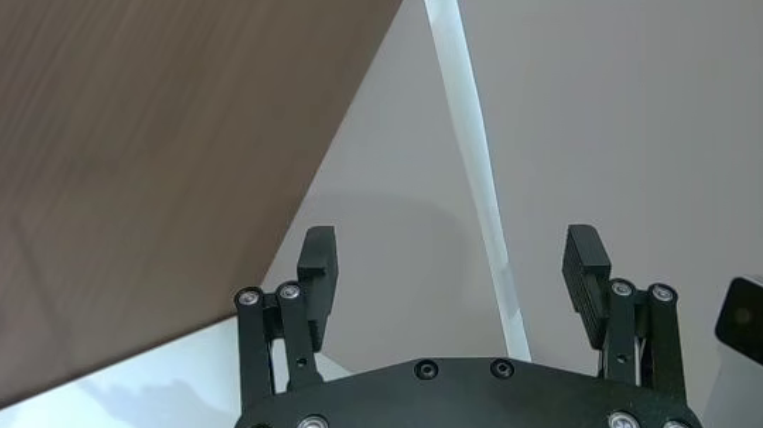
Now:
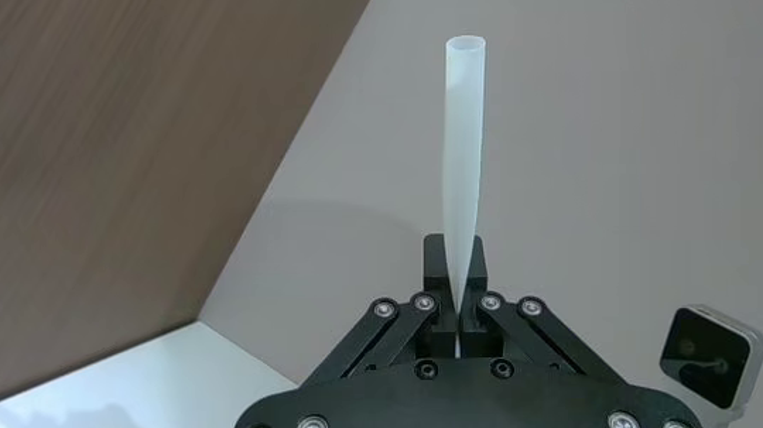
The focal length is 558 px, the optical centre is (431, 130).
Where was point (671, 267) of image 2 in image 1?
[710, 248]
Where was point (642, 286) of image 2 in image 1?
[680, 267]
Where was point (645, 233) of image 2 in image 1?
[681, 215]
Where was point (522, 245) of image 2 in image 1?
[559, 229]
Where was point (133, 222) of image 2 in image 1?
[191, 212]
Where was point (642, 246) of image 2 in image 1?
[679, 227]
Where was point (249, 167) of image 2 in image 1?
[294, 161]
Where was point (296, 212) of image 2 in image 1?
[339, 203]
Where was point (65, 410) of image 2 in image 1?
[138, 385]
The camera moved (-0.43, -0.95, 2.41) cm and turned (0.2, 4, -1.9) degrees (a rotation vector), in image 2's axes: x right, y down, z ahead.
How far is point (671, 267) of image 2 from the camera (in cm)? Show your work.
Match in image 1: (710, 248)
Lens distortion: small
Corrected for the turn = (710, 248) rotated by (-0.2, -4, 1.9) degrees = (659, 255)
Shift in x = 659 − 671 = -12 px
Pixels from centre = 659 − 431 = 228 px
Depth = (focal length × move right − pixels from centre × move ahead) / shift = (558 × (-0.43) − 228 × 2.41) / (-12) = (-239.94 − 549.48) / (-12) = -789.42 / (-12) = 65.8 cm
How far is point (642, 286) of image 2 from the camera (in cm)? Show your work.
Match in image 1: (680, 267)
Lens distortion: small
Corrected for the turn = (680, 267) rotated by (-0.2, -4, 1.9) degrees = (630, 273)
Shift in y = 273 − 286 = -13 px
Pixels from centre = 273 − 130 = 143 px
Depth = (focal length × move down − pixels from centre × move ahead) / shift = (558 × (-0.95) − 143 × 2.41) / (-13) = (-530.1 − 344.63) / (-13) = -874.73 / (-13) = 67.3 cm
